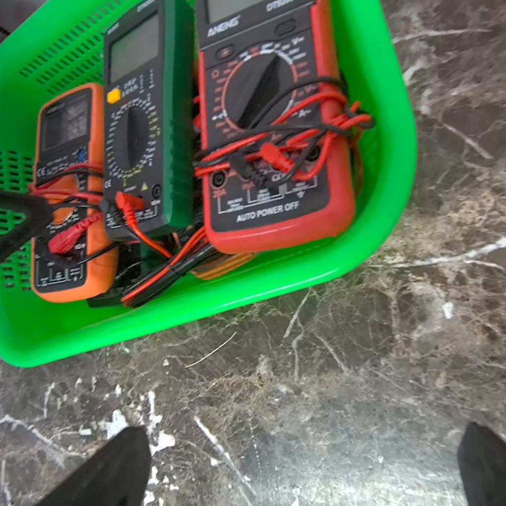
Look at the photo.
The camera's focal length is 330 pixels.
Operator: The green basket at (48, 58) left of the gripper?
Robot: Yes.
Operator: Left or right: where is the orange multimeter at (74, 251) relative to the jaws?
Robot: I'd say left.
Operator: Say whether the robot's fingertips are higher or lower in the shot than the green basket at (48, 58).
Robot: The robot's fingertips are lower in the shot.
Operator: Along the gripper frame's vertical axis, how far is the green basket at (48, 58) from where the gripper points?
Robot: The up/down move of the end effector in its own frame that lines it up with the green basket at (48, 58) is 4.1 in up.
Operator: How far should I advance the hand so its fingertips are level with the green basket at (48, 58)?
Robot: Looks like 11.0 in.
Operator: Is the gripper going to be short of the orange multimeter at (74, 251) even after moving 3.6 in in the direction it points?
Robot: Yes.
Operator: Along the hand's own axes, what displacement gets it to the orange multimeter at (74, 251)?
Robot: The gripper should go 7.3 in left, 1.1 in down and 6.9 in forward.
